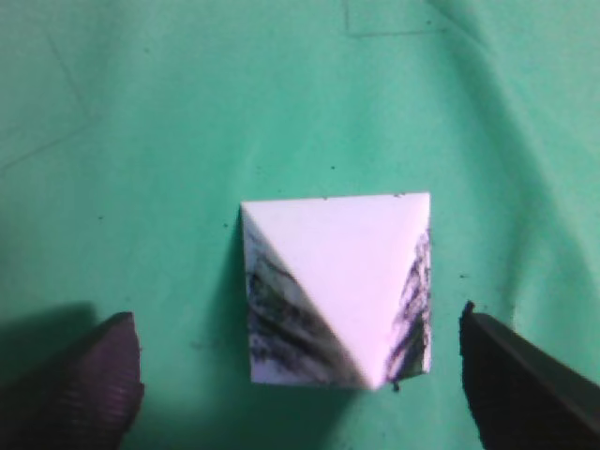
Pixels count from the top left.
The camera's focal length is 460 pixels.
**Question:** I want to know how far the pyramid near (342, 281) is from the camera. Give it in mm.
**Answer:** Approximately 127 mm

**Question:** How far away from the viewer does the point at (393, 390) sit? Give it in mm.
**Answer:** Approximately 159 mm

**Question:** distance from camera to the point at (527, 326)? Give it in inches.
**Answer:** Approximately 6.2 in

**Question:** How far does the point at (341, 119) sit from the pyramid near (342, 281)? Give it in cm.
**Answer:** Approximately 5.4 cm

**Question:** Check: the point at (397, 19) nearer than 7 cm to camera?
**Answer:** No

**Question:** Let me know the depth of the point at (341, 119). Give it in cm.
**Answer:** Approximately 14.9 cm

